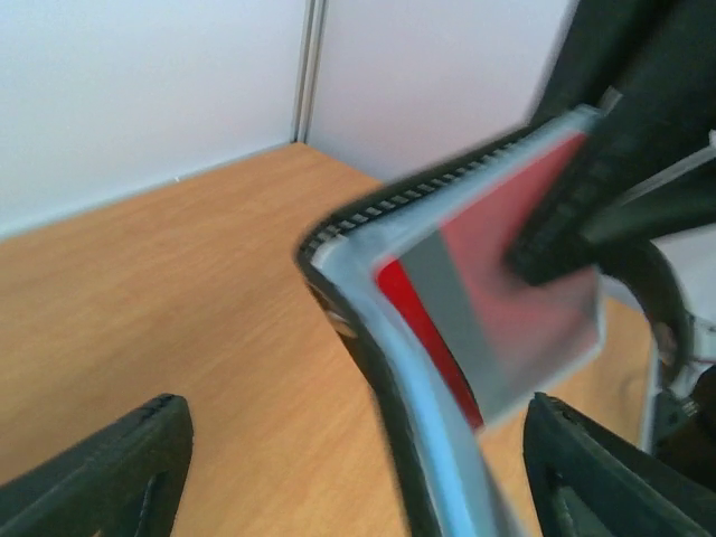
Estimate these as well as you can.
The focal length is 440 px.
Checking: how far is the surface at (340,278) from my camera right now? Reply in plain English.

The distance from the camera to the surface at (340,278) is 0.083 meters.

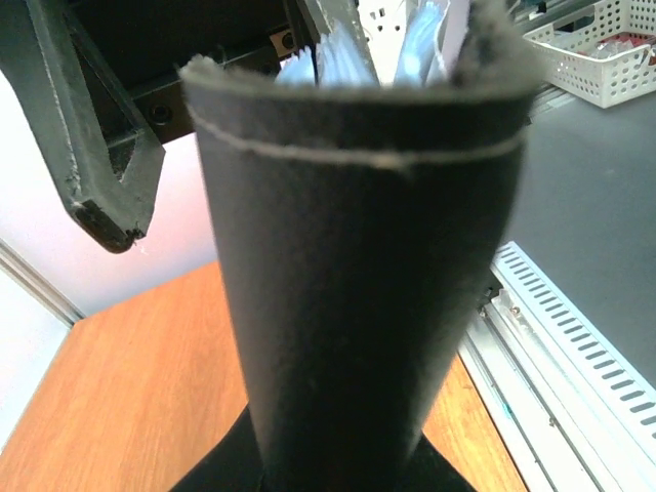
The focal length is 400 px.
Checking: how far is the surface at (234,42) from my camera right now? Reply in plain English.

The distance from the camera to the surface at (234,42) is 0.137 meters.

